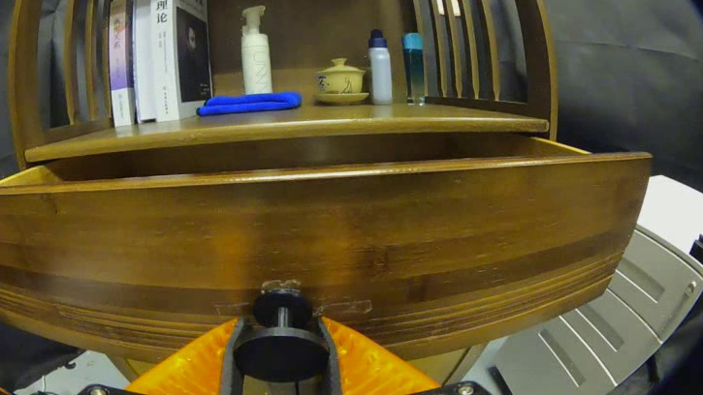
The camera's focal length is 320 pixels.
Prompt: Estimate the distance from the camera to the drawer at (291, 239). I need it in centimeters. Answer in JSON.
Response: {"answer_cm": 12.2}

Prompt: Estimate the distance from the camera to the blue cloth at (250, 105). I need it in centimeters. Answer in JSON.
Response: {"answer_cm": 38.2}

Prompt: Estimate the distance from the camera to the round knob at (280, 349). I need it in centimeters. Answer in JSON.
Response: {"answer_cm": 9.9}

